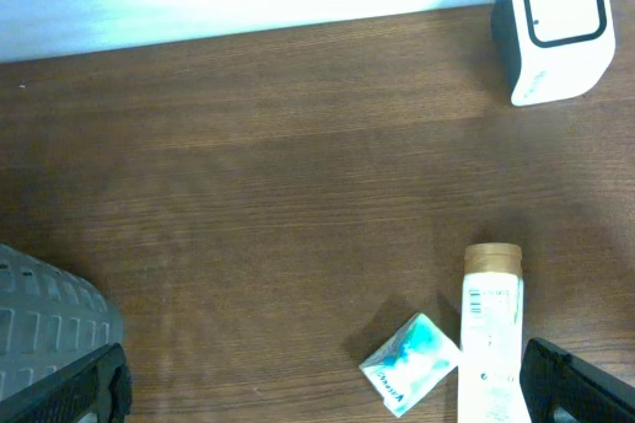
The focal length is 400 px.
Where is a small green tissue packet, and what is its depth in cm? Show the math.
Pixel: (418, 355)
Edges: (379, 391), (442, 335)
Size in the image = √((442 − 379)² + (391 − 335)²) = 84 px
Actual size ≈ 7.2 cm
Depth = focal length × actual size ÷ size in the image = 400 × 7.2 ÷ 84 = 34.3 cm
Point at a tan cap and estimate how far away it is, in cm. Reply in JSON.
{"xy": [491, 257], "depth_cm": 35.1}
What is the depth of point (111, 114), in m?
0.465
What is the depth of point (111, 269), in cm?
41.0
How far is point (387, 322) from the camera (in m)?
0.377
